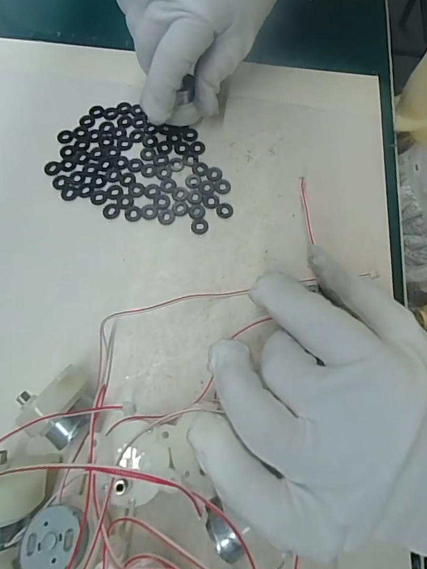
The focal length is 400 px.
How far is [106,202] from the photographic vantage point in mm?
255

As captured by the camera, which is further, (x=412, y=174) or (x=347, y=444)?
(x=412, y=174)

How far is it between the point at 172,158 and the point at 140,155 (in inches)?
0.85

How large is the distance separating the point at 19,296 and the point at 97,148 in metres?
0.105

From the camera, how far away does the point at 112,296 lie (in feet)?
0.805

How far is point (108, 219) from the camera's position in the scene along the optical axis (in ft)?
0.829

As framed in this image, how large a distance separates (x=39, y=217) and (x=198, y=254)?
104mm

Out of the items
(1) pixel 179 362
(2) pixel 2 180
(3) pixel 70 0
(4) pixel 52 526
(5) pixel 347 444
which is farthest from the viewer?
(3) pixel 70 0

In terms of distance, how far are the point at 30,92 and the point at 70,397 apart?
218 mm

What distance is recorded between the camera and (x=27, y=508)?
0.202 m

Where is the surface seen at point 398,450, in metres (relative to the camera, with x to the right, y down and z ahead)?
(0.070, 0.057, 0.165)

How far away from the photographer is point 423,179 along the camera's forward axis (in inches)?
9.49

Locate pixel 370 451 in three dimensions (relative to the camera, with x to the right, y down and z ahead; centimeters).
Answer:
(6.0, 5.7, 16.7)

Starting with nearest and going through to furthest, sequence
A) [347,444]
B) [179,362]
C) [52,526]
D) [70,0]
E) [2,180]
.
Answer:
1. [347,444]
2. [52,526]
3. [179,362]
4. [2,180]
5. [70,0]

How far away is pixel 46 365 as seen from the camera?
0.240 meters

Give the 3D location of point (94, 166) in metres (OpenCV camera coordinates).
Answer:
(-0.080, -0.084, 0.261)

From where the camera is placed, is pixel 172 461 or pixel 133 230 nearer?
pixel 172 461

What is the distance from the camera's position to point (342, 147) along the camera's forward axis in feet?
0.856

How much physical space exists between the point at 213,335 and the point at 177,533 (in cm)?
8.9

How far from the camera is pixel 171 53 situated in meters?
0.210

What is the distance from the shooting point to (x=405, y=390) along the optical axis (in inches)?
6.54

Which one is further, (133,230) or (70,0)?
(70,0)

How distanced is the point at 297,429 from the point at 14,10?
0.364m
